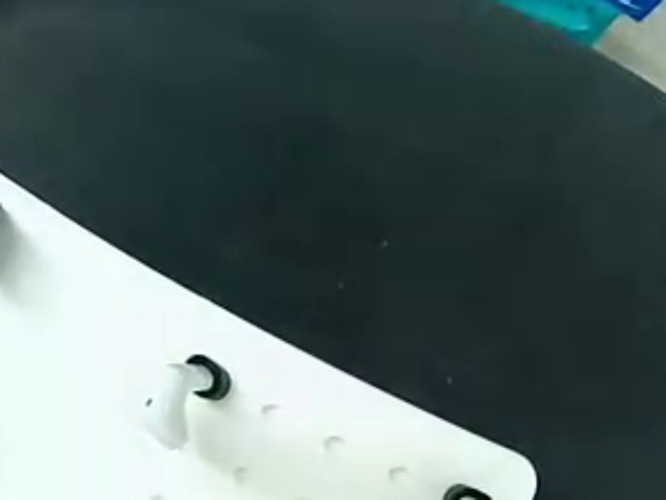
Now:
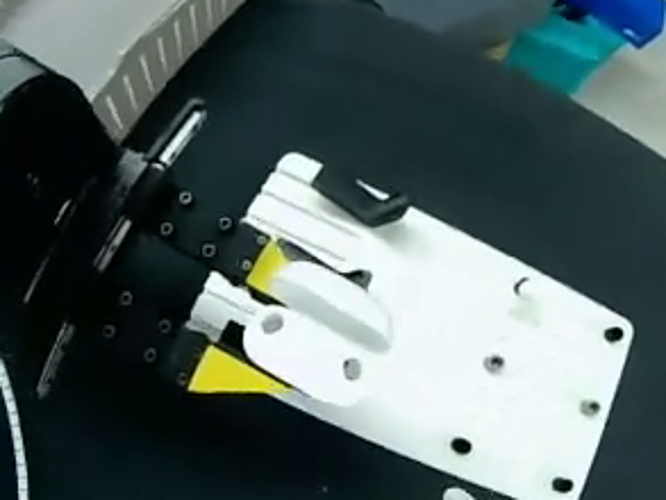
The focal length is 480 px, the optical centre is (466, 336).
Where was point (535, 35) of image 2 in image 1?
[506, 3]
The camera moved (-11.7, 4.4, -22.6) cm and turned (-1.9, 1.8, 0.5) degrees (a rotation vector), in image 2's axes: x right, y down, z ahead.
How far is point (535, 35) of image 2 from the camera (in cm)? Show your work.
Same point in image 1: (506, 3)
Lens distortion: too large to triangulate
Depth: about 99.2 cm
